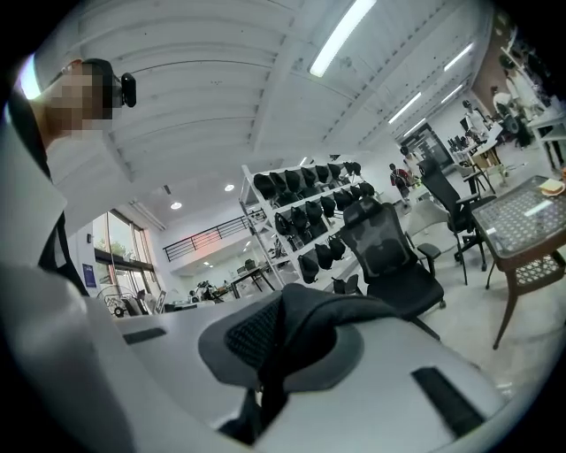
Q: Depth check: which is nearer the camera, the chair seen at column 389, row 257 or the point at column 169, row 188?
A: the chair seen at column 389, row 257
Q: Report the depth value at the point at column 351, row 111.
A: 2.20 m
Q: Find how much deeper the point at column 165, row 282 is than the point at column 275, row 149 in this image.
A: 2.07 m
Q: Along the viewing direction, how far away is the point at column 254, row 222?
A: 1.64 m
Q: Please tell me the depth of the point at column 293, row 148 as seen from the camera.
A: 2.62 m
Q: Find the depth of the point at column 181, row 197.
A: 4.72 m
Q: Tell me how far it is between the point at column 254, row 222 and the chair seen at column 389, row 257.
A: 1.47 m
